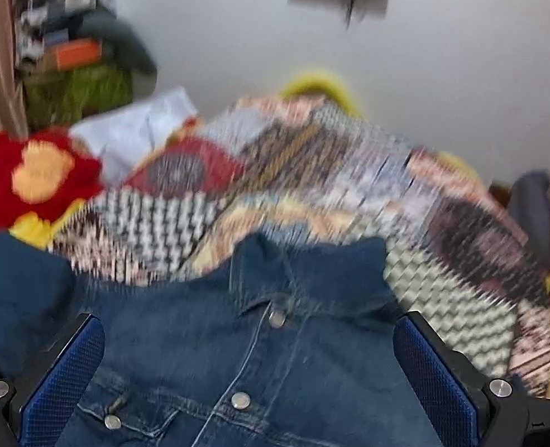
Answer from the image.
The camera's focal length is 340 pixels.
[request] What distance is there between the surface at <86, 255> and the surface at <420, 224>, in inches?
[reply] 18.9 in
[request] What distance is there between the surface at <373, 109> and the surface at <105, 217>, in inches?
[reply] 50.7 in
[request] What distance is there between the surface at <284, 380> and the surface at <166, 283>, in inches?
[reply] 7.9 in
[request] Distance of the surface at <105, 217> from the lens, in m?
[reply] 0.464 m
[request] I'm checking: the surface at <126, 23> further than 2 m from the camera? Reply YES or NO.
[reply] NO
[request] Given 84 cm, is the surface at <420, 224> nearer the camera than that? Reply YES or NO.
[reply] YES
